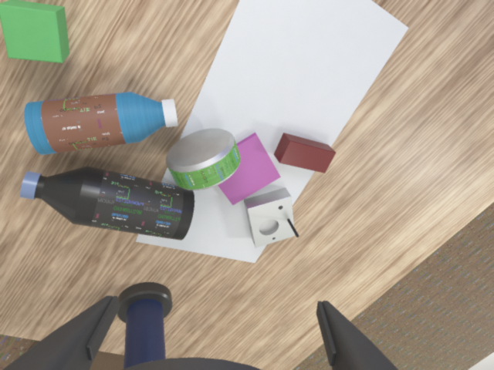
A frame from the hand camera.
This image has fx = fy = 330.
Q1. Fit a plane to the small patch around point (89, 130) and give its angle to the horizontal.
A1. ~5 deg

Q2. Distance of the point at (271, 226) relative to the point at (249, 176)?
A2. ~0.10 meters

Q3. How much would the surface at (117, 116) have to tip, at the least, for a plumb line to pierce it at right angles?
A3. ~27 deg

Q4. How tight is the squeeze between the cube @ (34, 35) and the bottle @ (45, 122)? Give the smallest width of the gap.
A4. ~0.04 meters

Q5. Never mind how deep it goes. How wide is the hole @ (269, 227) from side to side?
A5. ~0.03 meters

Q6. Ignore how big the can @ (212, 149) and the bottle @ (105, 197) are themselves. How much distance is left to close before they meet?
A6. ~0.02 meters

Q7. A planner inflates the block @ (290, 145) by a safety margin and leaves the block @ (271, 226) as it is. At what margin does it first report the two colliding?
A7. ~0.05 meters

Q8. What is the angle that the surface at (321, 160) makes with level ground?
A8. ~0 deg

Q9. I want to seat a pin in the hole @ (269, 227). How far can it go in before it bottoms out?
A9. ~0.01 meters

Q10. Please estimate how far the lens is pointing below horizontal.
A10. ~53 deg

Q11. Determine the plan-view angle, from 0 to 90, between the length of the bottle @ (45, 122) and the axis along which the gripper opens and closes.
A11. ~3 deg

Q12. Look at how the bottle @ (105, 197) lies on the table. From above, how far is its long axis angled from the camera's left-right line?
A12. ~25 deg

